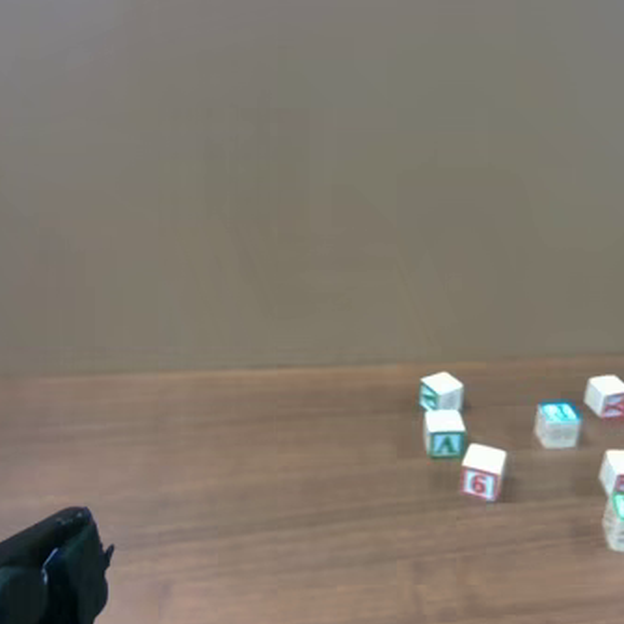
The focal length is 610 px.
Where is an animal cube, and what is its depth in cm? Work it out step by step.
Position in the image: (485, 457)
Edge pixels: (477, 496), (487, 445)
Span in pixels = sqrt((487 - 477)^2 + (496 - 445)^2) = 52 px
Physical span ≈ 4.1 cm
Distance from the camera = focal length * physical span / span in pixels = 610 * 4.1 / 52 = 48.1 cm
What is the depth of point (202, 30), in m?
0.505
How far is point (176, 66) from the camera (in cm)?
51.4
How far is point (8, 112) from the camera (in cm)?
51.1
